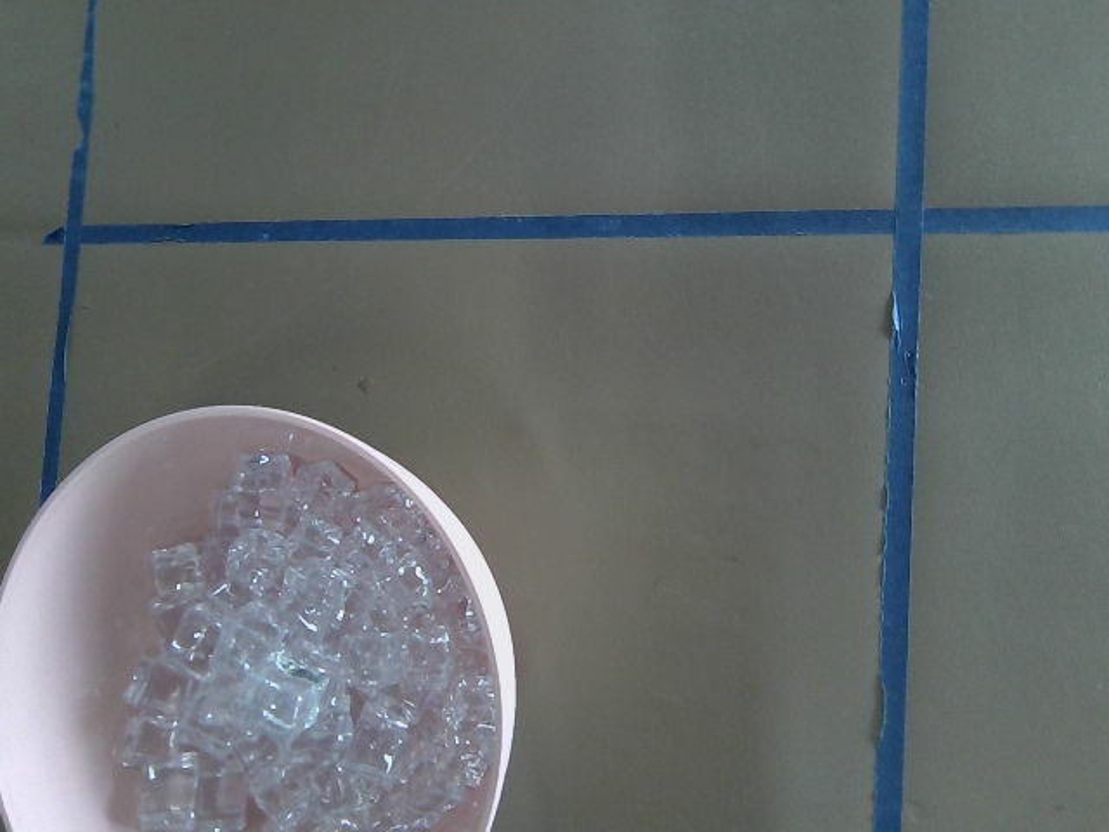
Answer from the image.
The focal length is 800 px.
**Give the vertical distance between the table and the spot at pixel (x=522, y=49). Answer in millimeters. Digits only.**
0

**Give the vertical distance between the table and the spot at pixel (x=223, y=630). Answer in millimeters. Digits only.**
53

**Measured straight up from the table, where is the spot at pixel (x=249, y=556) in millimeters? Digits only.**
47

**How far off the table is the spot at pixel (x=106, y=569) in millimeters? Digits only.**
60

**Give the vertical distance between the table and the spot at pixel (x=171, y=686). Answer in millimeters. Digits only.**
49

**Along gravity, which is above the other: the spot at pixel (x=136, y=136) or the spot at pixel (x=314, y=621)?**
spot at pixel (x=314, y=621)

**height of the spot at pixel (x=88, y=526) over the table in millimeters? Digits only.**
79

